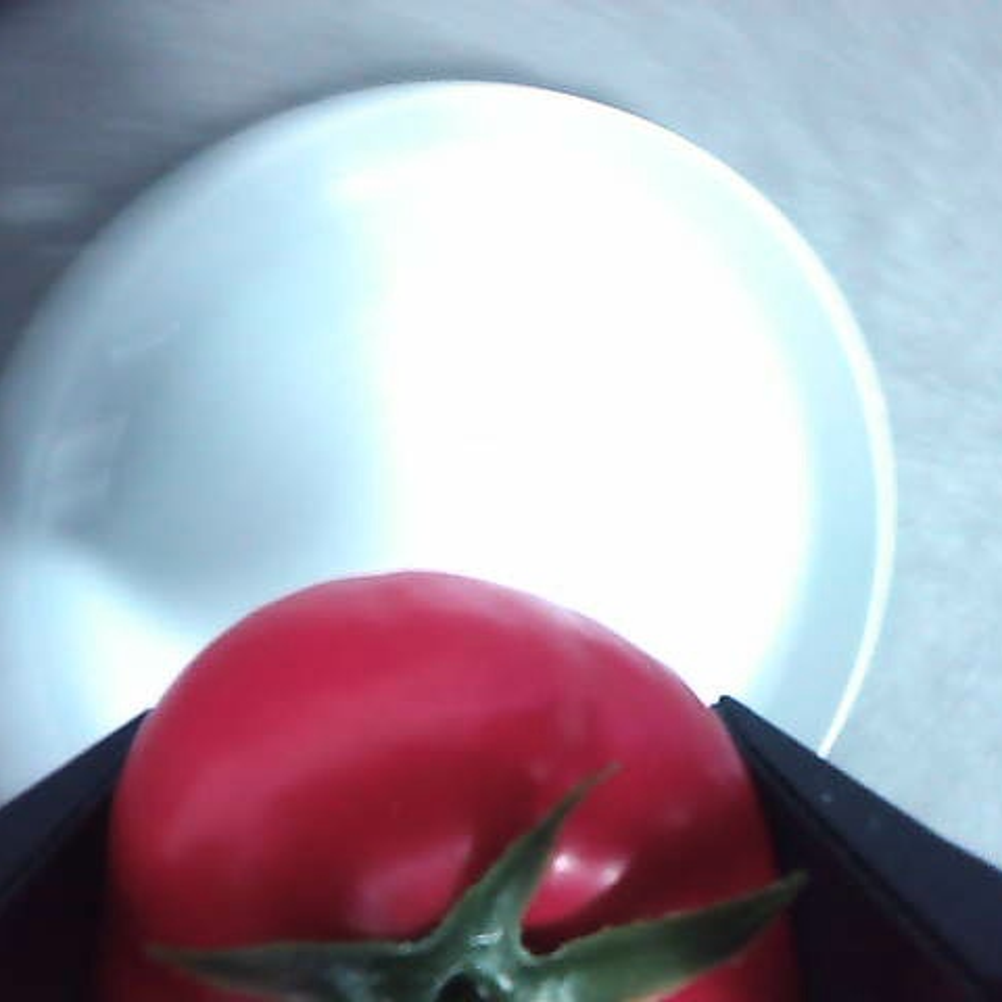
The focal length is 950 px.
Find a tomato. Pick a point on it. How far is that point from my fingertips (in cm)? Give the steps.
Where the fingertips would meet: pixel (453, 730), depth ~ 12.3 cm
Tomato: pixel (353, 752), depth ~ 8.1 cm
Ahead = object depth - fingertip depth = 8.1 - 12.3 = -4.2 cm
Right of the fingertips ~ -0.9 cm
Down from the fingertips ~ -0.8 cm
Straight-line distance = sqrt(ahead**2 + right**2 + down**2) = sqrt((-4.2)**2 + (-0.9)**2 + (-0.8)**2) = 4.4 cm
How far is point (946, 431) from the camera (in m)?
0.234
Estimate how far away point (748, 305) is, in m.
0.205
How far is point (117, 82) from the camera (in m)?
0.185
